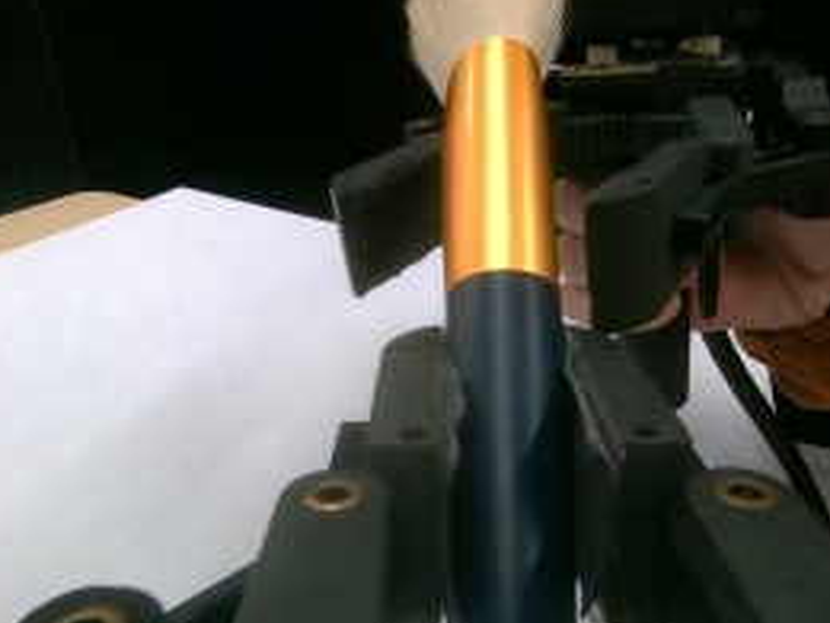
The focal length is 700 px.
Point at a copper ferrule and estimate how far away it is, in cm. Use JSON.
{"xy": [496, 158], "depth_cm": 9.4}
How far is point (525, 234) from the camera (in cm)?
8.9
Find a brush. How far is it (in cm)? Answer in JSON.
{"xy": [483, 4], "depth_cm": 10.3}
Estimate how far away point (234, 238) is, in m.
0.534
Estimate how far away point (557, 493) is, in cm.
8.1
